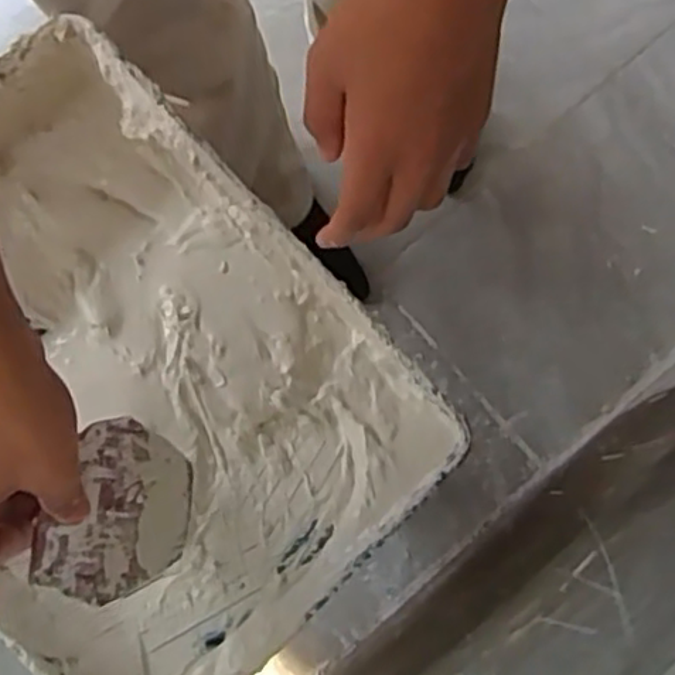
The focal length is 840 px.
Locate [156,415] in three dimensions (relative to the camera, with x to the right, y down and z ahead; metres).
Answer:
(-0.109, 0.047, 0.514)

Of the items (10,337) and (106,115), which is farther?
(106,115)

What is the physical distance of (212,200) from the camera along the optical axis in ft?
1.73

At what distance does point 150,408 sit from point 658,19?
0.88 m

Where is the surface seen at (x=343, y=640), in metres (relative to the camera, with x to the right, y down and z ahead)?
(0.007, 0.333, 0.918)

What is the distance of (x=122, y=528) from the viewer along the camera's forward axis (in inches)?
18.48

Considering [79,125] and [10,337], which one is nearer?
[10,337]

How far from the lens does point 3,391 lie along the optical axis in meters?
0.37

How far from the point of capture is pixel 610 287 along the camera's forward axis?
3.244ft

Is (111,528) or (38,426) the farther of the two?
(111,528)

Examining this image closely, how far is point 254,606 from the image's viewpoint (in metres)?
0.51

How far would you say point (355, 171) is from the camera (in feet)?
1.28

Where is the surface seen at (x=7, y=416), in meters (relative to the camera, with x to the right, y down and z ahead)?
(-0.143, 0.035, 0.372)

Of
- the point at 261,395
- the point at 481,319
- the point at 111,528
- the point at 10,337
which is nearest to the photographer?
the point at 10,337

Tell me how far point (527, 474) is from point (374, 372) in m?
0.47

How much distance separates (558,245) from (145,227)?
609mm

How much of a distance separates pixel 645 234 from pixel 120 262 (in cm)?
69.4

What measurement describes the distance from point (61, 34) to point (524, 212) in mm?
648

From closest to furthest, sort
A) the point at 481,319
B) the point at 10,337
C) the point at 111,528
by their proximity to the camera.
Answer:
the point at 10,337, the point at 111,528, the point at 481,319

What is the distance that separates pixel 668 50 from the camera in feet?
3.44

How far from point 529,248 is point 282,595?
621 millimetres

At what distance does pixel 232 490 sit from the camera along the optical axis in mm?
522

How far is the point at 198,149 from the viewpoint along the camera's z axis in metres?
0.50
